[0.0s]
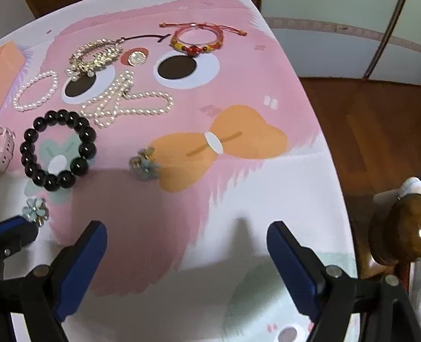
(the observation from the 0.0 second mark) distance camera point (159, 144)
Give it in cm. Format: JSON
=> {"value_cm": 17.8}
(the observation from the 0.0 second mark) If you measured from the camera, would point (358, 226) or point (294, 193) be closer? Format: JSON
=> {"value": "point (294, 193)"}
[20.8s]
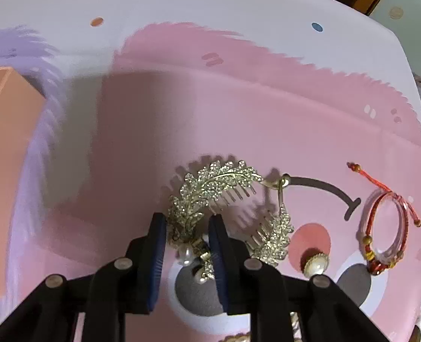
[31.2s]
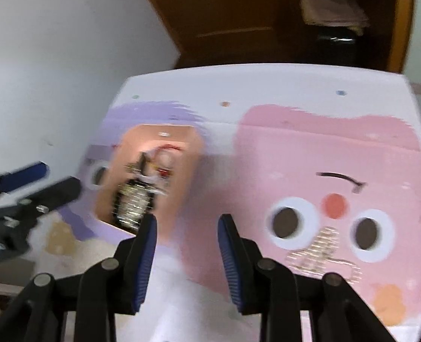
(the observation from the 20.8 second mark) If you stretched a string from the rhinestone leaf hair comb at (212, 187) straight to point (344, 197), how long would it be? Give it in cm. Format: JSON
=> {"value_cm": 9.7}
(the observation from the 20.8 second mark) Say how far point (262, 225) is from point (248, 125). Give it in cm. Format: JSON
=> {"value_cm": 6.5}
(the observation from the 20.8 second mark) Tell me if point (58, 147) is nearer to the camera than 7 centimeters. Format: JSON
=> {"value": false}
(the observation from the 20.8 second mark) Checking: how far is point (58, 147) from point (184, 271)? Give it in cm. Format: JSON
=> {"value_cm": 11.9}
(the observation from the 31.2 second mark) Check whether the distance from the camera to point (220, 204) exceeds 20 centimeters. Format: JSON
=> {"value": true}
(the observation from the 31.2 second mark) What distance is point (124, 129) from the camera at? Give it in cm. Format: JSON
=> {"value_cm": 46.4}
